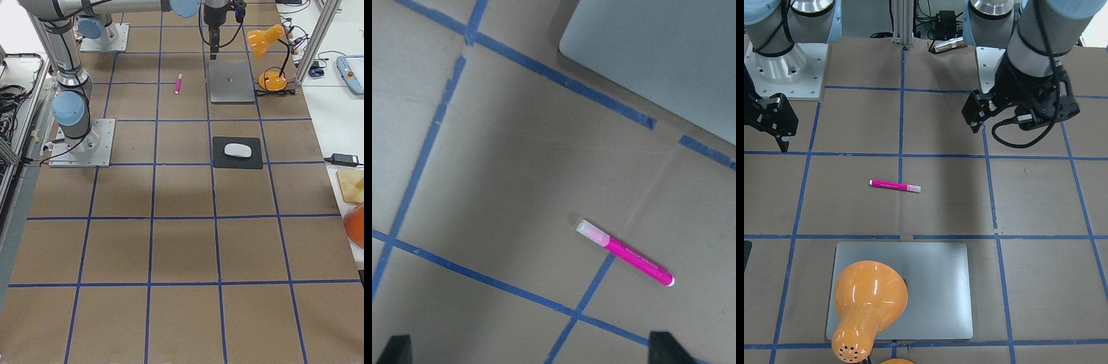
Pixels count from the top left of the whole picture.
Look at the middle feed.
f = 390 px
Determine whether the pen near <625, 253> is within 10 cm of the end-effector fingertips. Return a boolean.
false
